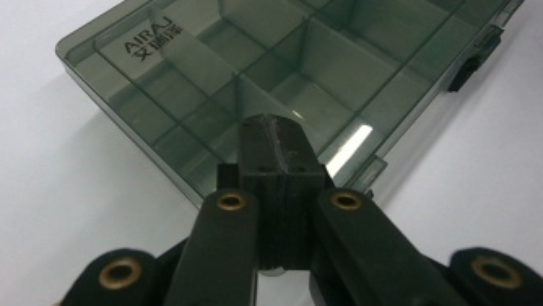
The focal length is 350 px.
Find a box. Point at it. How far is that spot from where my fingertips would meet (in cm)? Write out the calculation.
Where the fingertips would meet: at (266, 144), depth ≈ 11.4 cm
Box: at (283, 31), depth ≈ 19.3 cm
Ahead = object depth - fingertip depth = 19.3 - 11.4 = 7.9 cm
Right of the fingertips ≈ 1.6 cm
Down from the fingertips ≈ -5.6 cm
Total distance = √(ahead² + right² + down²) = √(7.9² + 1.6² + (-5.6)²) = 9.8 cm
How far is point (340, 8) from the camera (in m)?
0.21
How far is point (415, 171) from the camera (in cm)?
17.4
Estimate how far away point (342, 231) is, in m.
0.06
